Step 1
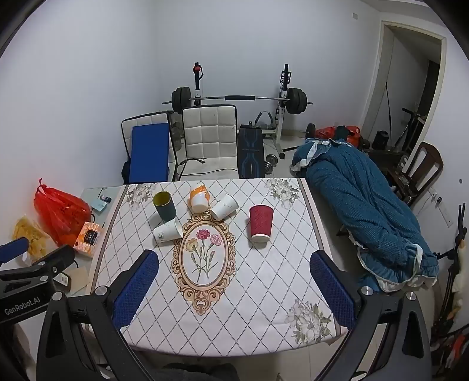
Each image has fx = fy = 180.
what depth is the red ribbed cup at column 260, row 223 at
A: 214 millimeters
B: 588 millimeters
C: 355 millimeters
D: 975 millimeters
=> B
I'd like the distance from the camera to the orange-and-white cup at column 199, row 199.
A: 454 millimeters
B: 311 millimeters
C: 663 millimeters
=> C
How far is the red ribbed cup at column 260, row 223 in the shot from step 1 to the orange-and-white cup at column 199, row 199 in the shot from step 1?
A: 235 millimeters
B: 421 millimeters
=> A
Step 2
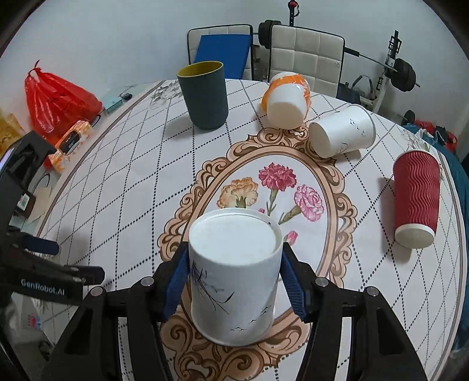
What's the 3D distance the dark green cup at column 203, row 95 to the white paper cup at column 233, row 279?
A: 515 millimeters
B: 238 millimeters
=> B
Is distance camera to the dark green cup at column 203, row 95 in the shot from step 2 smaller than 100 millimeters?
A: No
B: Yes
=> A
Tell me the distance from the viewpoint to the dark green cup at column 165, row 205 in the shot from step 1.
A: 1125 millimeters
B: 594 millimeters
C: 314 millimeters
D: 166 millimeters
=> B
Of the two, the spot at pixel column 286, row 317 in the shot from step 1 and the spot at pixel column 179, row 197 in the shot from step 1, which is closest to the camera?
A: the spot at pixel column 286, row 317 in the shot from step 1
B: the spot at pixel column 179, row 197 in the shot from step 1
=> A
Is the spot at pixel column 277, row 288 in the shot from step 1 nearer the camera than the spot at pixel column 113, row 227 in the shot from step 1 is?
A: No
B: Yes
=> B
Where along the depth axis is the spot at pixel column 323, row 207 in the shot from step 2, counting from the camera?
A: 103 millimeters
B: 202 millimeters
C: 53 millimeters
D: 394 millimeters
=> B
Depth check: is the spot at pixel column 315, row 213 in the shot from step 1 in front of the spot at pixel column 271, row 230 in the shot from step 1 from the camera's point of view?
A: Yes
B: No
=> B
